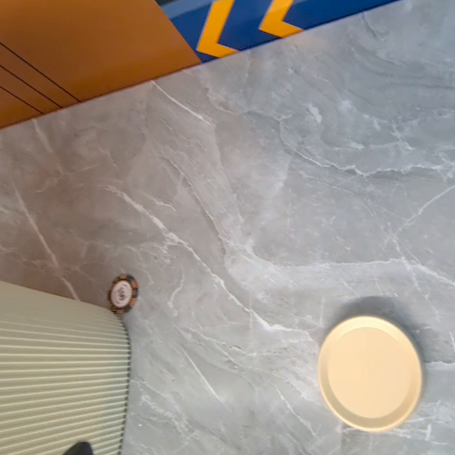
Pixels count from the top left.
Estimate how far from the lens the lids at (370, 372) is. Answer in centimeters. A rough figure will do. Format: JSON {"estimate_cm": 29}
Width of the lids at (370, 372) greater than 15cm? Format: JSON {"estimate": false}
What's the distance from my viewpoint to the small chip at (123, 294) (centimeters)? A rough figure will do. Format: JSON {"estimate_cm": 42}
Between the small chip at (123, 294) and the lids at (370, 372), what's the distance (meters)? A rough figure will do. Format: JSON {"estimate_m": 0.28}
